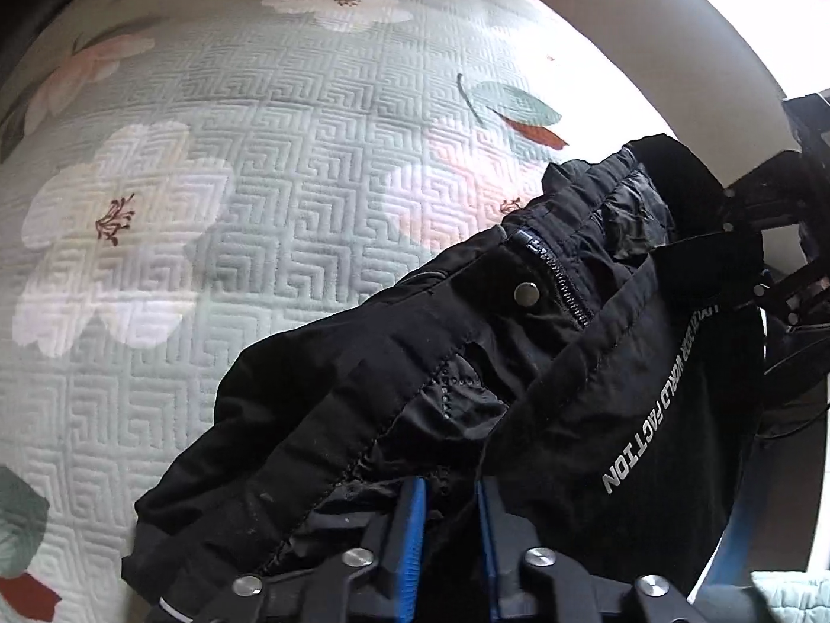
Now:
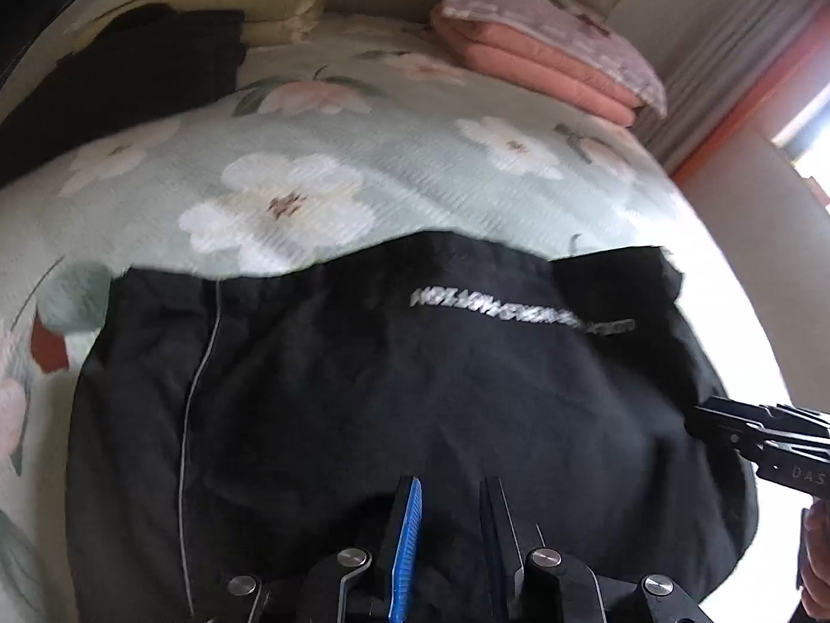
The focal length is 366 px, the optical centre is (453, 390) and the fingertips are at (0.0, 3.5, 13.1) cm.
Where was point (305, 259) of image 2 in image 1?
[181, 271]
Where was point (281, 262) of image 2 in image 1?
[156, 295]
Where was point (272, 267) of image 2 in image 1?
[150, 311]
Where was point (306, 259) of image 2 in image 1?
[182, 271]
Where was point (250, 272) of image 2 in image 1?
[134, 339]
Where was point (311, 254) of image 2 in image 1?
[184, 261]
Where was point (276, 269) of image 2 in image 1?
[156, 310]
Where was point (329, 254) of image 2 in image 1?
[206, 246]
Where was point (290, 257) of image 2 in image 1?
[163, 283]
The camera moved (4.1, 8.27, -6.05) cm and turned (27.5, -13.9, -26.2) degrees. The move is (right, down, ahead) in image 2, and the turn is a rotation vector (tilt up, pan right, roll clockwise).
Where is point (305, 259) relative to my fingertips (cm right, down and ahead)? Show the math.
Match in image 1: (181, 271)
Lens distortion: too large to triangulate
Estimated depth ≈ 29.6 cm
Right of the camera ≈ -13.3 cm
Down from the camera ≈ -11.9 cm
Offset = (right, down, depth) - fingertips = (-13.3, -11.9, 29.6) - (0.0, 3.5, 13.1) = (-13.3, -15.4, 16.5) cm
Between the fingers? no
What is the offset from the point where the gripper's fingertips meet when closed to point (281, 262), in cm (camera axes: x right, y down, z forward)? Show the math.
Match in image 1: (156, 295)
Lens distortion: too large to triangulate
Estimated depth ≈ 28.6 cm
Right of the camera ≈ -15.3 cm
Down from the camera ≈ -11.5 cm
Offset = (right, down, depth) - fingertips = (-15.3, -11.5, 28.6) - (0.0, 3.5, 13.1) = (-15.3, -15.0, 15.5) cm
Between the fingers? no
